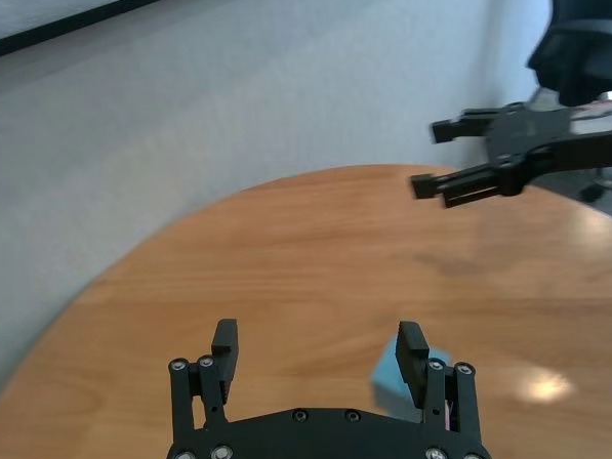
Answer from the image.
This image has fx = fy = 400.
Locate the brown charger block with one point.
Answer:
I can't tell, because I don't see any brown charger block.
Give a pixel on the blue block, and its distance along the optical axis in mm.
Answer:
(389, 374), 204mm
